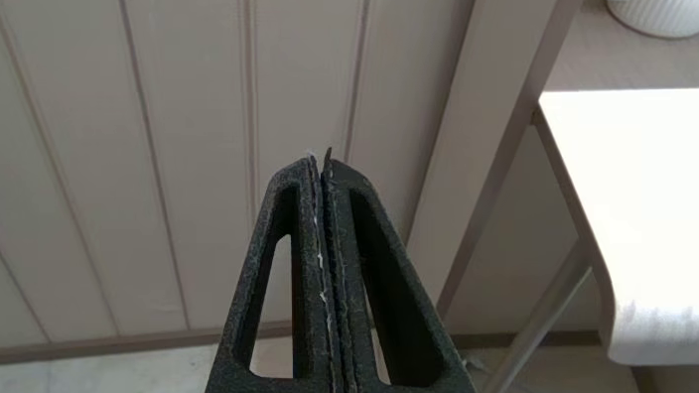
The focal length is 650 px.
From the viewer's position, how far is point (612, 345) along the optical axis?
48.5 cm

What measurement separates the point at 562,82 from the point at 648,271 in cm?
18.2

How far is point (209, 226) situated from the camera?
935 millimetres

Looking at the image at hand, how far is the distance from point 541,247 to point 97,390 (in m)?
0.782

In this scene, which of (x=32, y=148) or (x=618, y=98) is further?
(x=32, y=148)

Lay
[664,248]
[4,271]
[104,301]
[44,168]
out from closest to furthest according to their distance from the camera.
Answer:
1. [664,248]
2. [44,168]
3. [4,271]
4. [104,301]

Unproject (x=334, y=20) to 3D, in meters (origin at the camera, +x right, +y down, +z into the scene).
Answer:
(-0.019, -0.191, 0.704)

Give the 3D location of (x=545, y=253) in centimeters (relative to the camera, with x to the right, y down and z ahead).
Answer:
(30.3, 8.9, 107.0)

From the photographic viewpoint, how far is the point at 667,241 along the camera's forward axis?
1.572 ft

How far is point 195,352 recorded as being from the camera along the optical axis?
3.821 ft

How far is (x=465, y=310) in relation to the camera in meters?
1.174

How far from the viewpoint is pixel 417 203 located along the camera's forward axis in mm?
973

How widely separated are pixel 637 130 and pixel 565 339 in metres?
0.831

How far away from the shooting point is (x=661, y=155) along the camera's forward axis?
20.78 inches

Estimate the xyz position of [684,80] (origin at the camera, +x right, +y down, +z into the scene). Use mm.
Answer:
(276, -97, 584)

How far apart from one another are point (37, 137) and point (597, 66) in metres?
0.601

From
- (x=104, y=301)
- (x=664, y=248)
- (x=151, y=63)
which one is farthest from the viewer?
(x=104, y=301)

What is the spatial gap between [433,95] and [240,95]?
0.778ft

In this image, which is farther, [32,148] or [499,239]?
[499,239]

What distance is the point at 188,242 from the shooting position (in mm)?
954

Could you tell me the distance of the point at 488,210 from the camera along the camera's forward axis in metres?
0.680

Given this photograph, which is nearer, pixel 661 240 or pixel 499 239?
pixel 661 240

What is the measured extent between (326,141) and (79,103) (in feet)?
1.016
